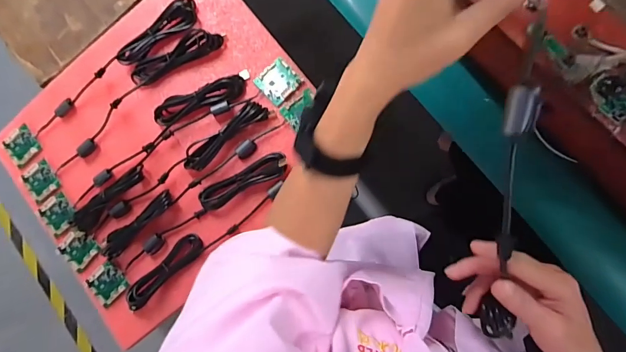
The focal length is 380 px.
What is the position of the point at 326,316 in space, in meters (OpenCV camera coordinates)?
(0.009, 0.095, 0.254)

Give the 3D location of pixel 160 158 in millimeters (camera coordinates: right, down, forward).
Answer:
(-246, -28, 608)

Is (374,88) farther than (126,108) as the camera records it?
No

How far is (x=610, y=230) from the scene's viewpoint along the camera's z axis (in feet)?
1.074

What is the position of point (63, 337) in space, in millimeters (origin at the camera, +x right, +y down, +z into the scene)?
(-858, 557, 1296)

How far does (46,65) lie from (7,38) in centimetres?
10.8

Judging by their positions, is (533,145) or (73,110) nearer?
(533,145)

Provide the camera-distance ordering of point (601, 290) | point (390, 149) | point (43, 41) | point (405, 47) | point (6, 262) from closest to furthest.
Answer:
point (405, 47) < point (601, 290) < point (43, 41) < point (390, 149) < point (6, 262)

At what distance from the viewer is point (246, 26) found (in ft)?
1.999

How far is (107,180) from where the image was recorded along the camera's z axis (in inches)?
24.02

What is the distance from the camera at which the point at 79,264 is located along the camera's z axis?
616mm

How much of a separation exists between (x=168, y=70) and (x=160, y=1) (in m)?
0.122

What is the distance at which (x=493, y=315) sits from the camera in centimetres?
30.7

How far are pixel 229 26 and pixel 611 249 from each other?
577mm

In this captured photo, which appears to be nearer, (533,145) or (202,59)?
(533,145)

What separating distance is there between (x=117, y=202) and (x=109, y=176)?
0.046 m

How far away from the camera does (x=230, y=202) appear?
593 millimetres

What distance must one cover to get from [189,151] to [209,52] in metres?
0.163

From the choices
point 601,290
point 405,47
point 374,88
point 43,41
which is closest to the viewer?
point 405,47

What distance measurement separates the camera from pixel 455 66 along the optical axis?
0.355 metres

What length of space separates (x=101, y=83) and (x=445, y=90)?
1.778ft

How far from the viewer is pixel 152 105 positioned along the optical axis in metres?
0.616

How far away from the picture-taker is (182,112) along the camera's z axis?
0.593 metres
